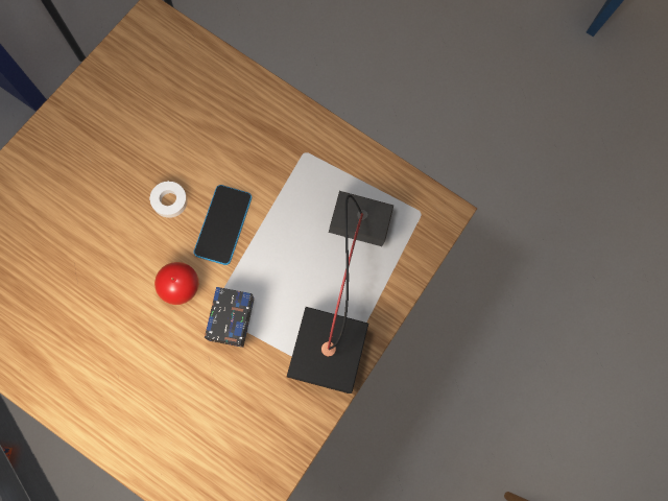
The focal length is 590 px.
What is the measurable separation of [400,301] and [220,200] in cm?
39.4

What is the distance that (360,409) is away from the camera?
6.407ft

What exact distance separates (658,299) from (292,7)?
1.757m

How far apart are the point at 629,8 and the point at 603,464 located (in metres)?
1.798

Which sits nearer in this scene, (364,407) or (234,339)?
(234,339)

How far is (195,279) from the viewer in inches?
41.19

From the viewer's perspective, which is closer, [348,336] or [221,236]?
[348,336]

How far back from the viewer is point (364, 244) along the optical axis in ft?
3.726

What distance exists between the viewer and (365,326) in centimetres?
103.1

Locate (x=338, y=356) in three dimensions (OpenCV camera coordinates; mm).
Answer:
(8, 184, 1015)

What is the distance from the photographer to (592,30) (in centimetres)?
233.7

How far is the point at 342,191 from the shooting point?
3.650 ft

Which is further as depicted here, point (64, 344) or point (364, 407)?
point (364, 407)

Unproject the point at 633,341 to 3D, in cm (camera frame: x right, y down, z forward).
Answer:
(105.9, 32.3, 207.4)

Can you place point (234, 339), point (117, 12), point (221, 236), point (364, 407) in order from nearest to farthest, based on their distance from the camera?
1. point (234, 339)
2. point (221, 236)
3. point (364, 407)
4. point (117, 12)

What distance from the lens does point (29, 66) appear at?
216.4 centimetres

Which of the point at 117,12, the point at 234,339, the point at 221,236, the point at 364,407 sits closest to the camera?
the point at 234,339

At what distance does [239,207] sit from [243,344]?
0.263 meters

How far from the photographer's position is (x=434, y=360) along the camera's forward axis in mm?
2009

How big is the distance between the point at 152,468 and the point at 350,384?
371mm

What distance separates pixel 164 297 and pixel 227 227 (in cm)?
18.1

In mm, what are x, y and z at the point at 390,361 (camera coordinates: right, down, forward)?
(194, 379, 1998)

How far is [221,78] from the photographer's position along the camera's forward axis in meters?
1.199
